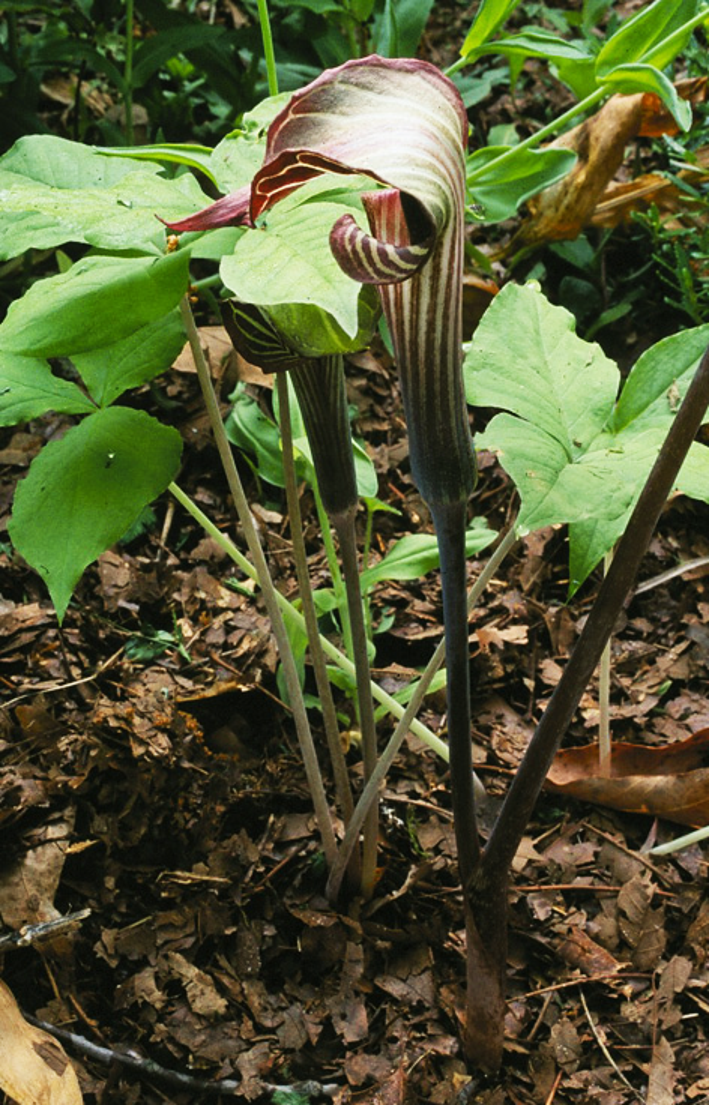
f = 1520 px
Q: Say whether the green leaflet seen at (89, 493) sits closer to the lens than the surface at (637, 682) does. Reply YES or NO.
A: YES
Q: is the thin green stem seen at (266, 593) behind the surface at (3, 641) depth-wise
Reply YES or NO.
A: NO
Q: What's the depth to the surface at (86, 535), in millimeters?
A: 443 mm
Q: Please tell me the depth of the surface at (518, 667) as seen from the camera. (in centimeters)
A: 66.3 cm
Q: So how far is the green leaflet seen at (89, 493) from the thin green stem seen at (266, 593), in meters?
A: 0.071 m
